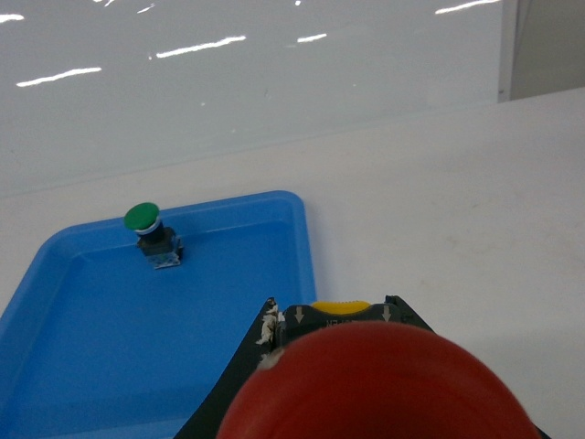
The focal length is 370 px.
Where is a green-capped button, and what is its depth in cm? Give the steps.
Position in the image: (141, 217)
Opposite edges: (130, 228), (154, 204)
Apparent size = √((154 − 130)² + (228 − 204)²) = 34 px
Physical size ≈ 3.4 cm
Distance = focal length × physical size / apparent size = 370 × 3.4 / 34 = 37.0 cm
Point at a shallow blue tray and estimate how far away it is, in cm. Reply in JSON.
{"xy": [116, 345], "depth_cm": 36.3}
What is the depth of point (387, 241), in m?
0.41
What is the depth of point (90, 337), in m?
0.37
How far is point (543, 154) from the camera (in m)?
0.47
